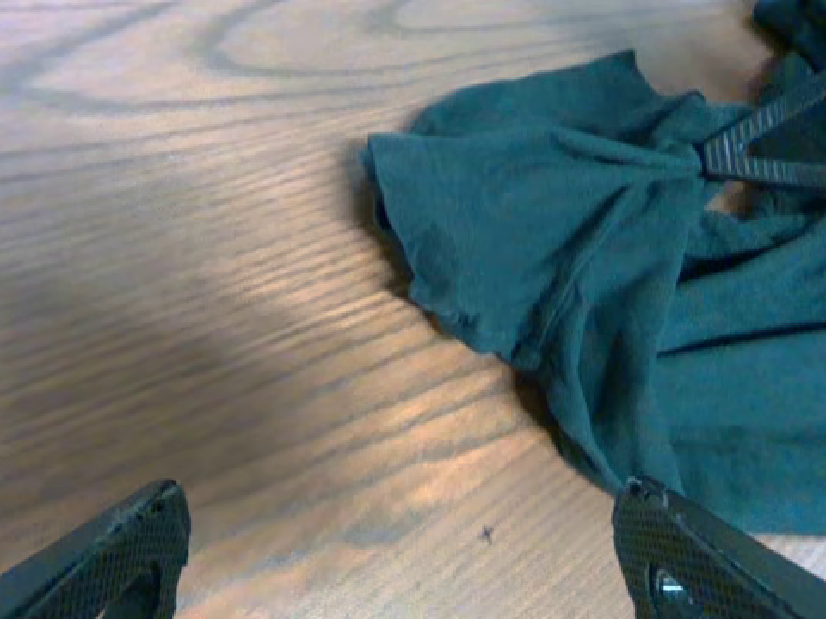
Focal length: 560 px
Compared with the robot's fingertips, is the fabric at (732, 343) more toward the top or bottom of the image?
top
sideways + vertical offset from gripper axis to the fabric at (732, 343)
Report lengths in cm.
right 17.6 and down 7.5
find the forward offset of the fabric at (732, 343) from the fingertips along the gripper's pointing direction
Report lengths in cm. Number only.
19.0
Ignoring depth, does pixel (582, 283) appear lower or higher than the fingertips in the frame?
higher
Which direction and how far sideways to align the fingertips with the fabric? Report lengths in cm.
right 17.6
